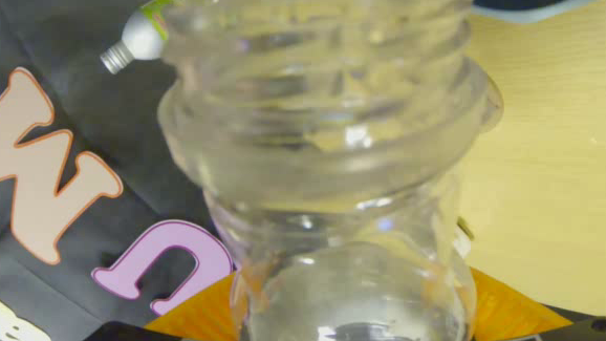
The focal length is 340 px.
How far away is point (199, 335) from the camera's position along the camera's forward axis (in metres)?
0.09

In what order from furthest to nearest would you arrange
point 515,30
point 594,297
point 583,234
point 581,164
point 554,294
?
point 554,294, point 594,297, point 583,234, point 581,164, point 515,30

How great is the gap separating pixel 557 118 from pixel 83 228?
83.5 cm

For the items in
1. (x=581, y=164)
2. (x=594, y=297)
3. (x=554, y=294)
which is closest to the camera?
(x=581, y=164)

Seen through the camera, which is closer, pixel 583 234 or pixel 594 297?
pixel 583 234

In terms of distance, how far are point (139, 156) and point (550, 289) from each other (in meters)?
0.85

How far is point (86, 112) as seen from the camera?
60.1cm

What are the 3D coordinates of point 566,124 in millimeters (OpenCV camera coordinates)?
(197, -34, 201)

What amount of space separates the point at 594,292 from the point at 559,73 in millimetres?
446

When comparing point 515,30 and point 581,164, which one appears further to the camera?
point 581,164

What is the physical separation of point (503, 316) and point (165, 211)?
2.405 ft

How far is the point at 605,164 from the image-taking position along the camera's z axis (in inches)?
7.61

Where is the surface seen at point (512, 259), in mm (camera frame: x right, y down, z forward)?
(339, 185, 483)

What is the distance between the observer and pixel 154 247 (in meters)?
0.72

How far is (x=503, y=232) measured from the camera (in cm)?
42.9

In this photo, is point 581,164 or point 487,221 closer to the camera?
point 581,164

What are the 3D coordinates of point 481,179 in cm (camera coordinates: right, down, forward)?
(20.9, 1.8, 36.7)

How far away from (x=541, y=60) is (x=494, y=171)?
0.18m

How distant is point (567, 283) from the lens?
0.41 metres

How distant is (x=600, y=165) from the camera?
199 mm

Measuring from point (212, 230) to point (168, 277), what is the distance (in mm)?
182

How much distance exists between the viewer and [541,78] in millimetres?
189

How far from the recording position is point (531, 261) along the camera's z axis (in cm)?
43.9
